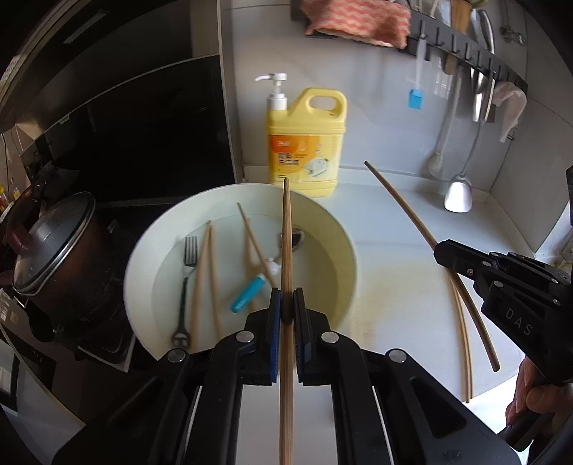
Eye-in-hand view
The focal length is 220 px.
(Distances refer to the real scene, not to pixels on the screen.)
A straight line from the spot at pixel (472, 184) to the spot at pixel (224, 224) would be 67 cm long.
The spot at pixel (178, 99) and the spot at pixel (303, 221) sit about 31 cm from each other.
The actual distance between the spot at pixel (156, 217) and the spot at pixel (433, 120) is close to 66 cm.
